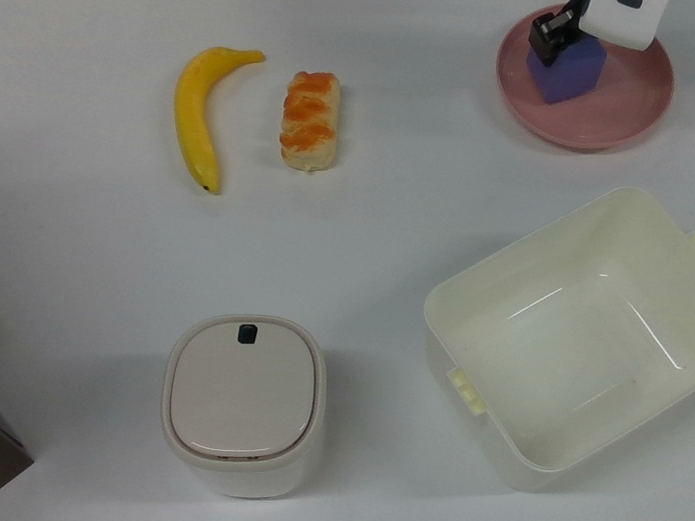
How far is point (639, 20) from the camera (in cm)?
76.6
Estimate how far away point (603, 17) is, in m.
0.765
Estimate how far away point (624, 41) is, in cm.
77.4
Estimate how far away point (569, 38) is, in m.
0.907
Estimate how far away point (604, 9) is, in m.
0.764
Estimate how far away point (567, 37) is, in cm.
90.9
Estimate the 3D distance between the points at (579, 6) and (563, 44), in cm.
7.1
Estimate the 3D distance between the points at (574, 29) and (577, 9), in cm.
3.7
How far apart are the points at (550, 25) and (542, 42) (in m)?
0.019
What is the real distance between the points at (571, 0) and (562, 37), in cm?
6.2
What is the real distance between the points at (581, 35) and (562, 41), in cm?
2.5
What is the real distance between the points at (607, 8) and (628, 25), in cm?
2.3
